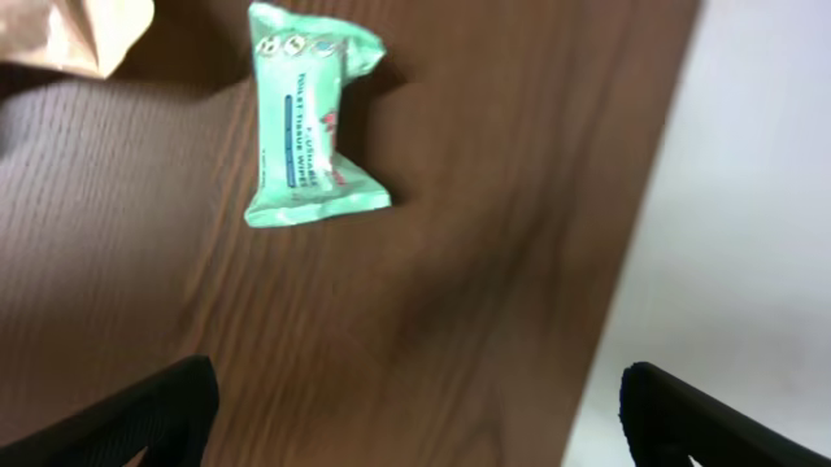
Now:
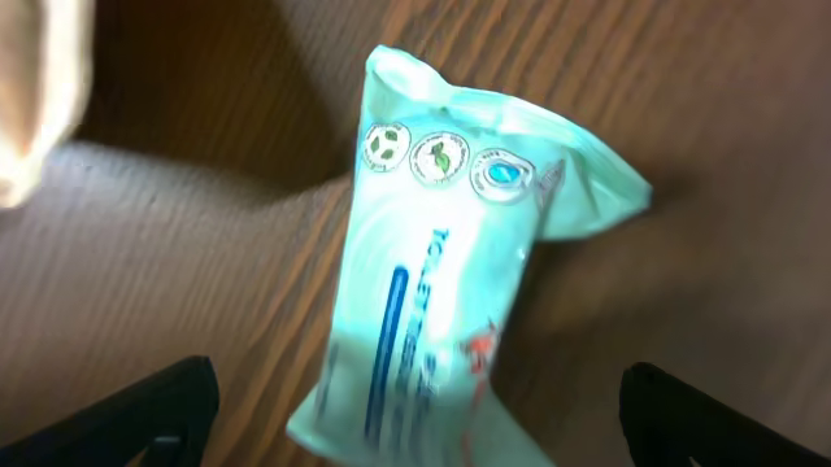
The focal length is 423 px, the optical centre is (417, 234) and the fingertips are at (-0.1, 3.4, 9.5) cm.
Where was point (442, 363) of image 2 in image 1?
[314, 128]
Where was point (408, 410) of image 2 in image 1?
[304, 155]
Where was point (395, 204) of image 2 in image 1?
[278, 68]
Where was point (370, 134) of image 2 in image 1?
[260, 41]
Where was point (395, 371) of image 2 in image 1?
[295, 141]
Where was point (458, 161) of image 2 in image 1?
[303, 44]
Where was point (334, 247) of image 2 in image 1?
[250, 118]
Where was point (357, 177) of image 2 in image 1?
[258, 63]
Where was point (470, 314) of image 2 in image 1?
[322, 105]
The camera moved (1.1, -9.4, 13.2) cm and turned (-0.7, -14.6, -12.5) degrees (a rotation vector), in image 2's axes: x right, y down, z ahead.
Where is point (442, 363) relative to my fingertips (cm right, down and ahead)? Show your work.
Match in image 1: (314, 128)
Lens distortion: small
With the camera's turn undone = (314, 128) rotated by (0.7, 14.6, 12.5) degrees = (448, 117)
Disparity in y = 117 − 363 = -246 px
Pixels from centre = 117 − 234 = -117 px
Depth = (focal length × move down − pixels from centre × move ahead) / disparity = (423 × (-9.4) − (-117) × 13.2) / (-246) = (-3976.2 − (-1544.4)) / (-246) = -2431.8 / (-246) = 9.9 cm
Right of the camera = (x − centre x) × depth / focal length = (442 − 417) × 9.9 / 423 = 0.6 cm
Down from the camera = (y − centre y) × depth / focal length = (363 − 234) × 9.9 / 423 = 3.0 cm
From the fingertips = (right, down, depth) − fingertips = (0.6, 3.0, 9.9) − (-0.1, 3.4, 9.5) = (0.7, -0.4, 0.4) cm
Is that point where the fingertips would close? yes
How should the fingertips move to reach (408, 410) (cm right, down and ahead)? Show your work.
Match in image 1: (304, 155)
Lens distortion: small
With the camera's turn undone = (304, 155) rotated by (0.7, 14.6, 12.5) degrees = (433, 142)
Disparity in y = 142 − 410 = -268 px
Pixels from centre = 142 − 234 = -92 px
Depth = (focal length × move down − pixels from centre × move ahead) / disparity = (423 × (-9.4) − (-92) × 13.2) / (-268) = (-3976.2 − (-1214.4)) / (-268) = -2761.8 / (-268) = 10.3 cm
Right of the camera = (x − centre x) × depth / focal length = (408 − 417) × 10.3 / 423 = -0.2 cm
Down from the camera = (y − centre y) × depth / focal length = (410 − 234) × 10.3 / 423 = 4.3 cm
From the fingertips = (right, down, depth) − fingertips = (-0.2, 4.3, 10.3) − (-0.1, 3.4, 9.5) = (-0.1, 0.9, 0.8) cm
Is that point where the fingertips would close? maybe
